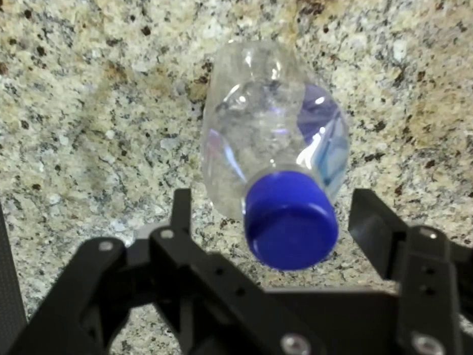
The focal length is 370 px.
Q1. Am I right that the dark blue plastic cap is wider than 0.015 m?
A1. Yes.

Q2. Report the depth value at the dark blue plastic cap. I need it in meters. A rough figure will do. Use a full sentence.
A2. The estimated depth of the dark blue plastic cap from the camera is 0.11 m.

